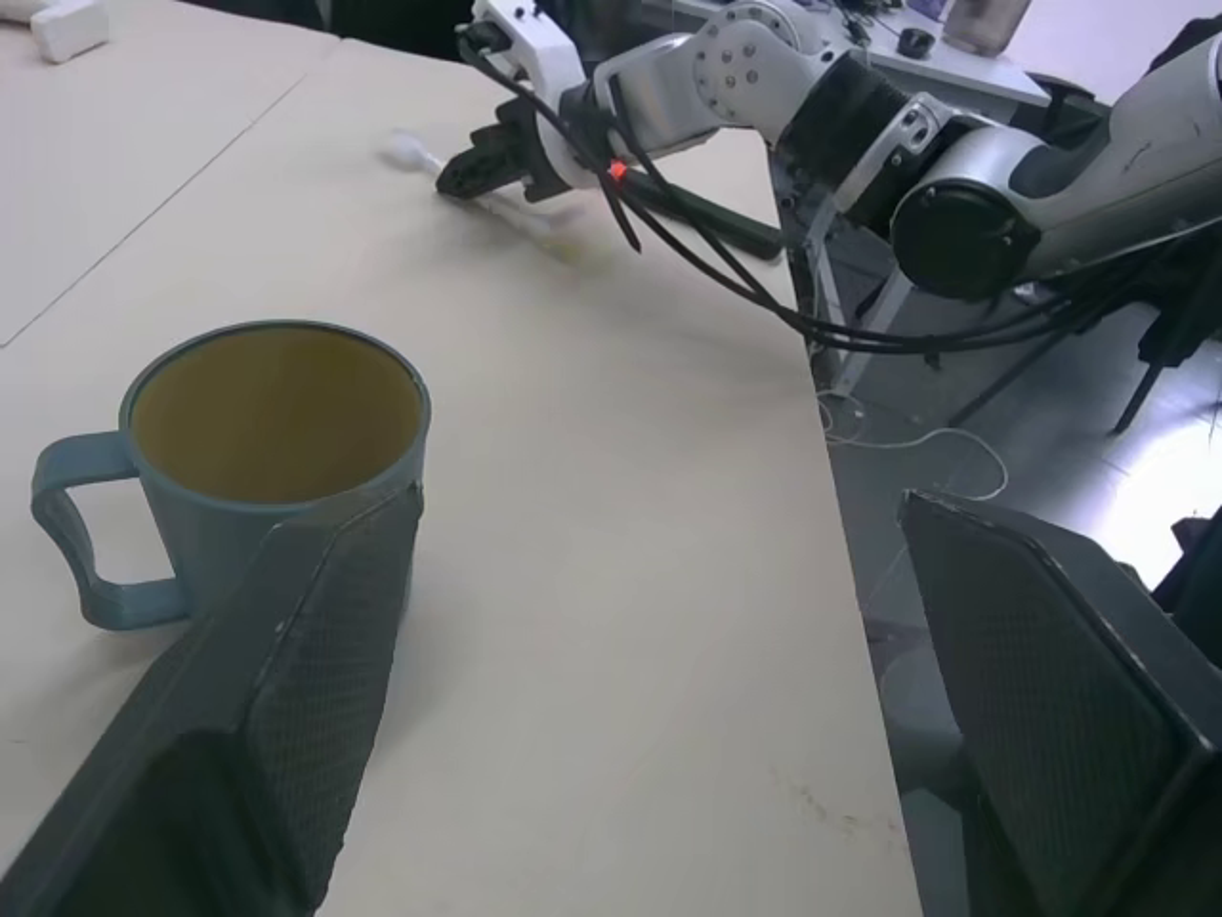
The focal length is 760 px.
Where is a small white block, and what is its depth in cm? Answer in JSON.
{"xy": [62, 46], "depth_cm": 52.8}
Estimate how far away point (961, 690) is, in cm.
8.5
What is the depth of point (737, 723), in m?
0.262
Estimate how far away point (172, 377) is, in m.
0.208
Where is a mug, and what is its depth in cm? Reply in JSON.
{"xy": [256, 421], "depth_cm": 23.4}
